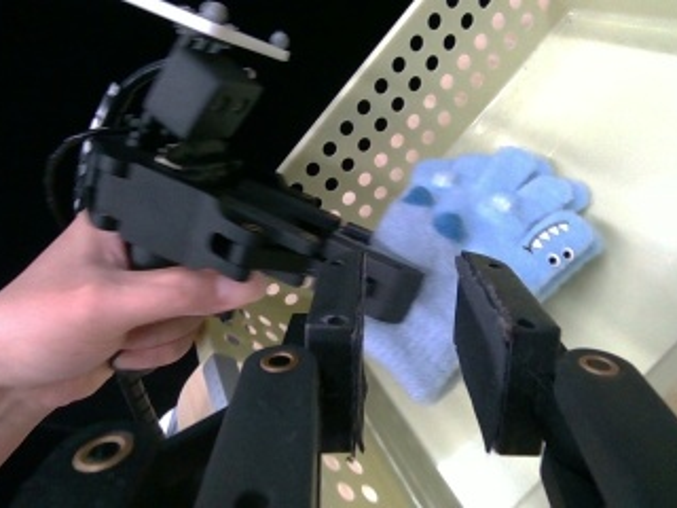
Is the spot at 612,94 or is the spot at 599,312 the farther one from the camera? spot at 612,94
Is the spot at 144,174 or is the spot at 426,483 the farther one from the camera? spot at 426,483
Is the glove at 493,216 or is the spot at 523,369 the farther one from the camera? glove at 493,216
what is distance of the spot at 407,221 to the camera
(in inches) No need to be exact. Just the number. 8
How far back from the lens is the spot at 343,475? (in inches) No need to be exact. Just the number. 8
